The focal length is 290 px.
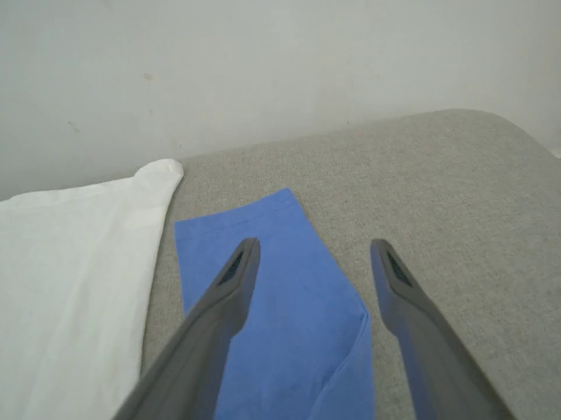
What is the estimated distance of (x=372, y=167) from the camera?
0.278 meters

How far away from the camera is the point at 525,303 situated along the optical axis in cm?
17.0

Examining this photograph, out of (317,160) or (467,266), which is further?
(317,160)

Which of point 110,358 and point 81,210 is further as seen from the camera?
point 81,210

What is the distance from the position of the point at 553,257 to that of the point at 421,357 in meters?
0.212

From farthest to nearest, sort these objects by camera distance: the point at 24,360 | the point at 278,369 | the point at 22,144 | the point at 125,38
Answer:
the point at 22,144 → the point at 125,38 → the point at 24,360 → the point at 278,369

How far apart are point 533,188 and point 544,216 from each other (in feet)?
0.113

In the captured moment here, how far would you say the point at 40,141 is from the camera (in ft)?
1.405

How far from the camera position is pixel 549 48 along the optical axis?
15.76 inches

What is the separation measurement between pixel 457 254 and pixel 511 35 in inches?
16.02

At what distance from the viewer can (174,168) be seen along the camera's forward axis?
0.306 m

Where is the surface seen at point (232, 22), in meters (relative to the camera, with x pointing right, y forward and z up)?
(-0.056, 0.339, 0.219)

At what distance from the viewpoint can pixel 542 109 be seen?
497mm

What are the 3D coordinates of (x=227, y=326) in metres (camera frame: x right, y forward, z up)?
(-0.014, 0.079, -0.031)

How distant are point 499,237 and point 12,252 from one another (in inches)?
15.77

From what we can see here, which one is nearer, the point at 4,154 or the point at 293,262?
the point at 293,262

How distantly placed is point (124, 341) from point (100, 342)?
0.054ft

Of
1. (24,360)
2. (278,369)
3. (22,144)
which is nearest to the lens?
(278,369)

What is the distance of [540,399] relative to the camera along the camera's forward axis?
0.139 m

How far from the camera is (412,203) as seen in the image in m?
0.238

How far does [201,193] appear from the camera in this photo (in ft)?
0.928

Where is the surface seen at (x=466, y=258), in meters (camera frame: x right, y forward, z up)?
(0.135, 0.196, -0.036)

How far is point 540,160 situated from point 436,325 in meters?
0.310
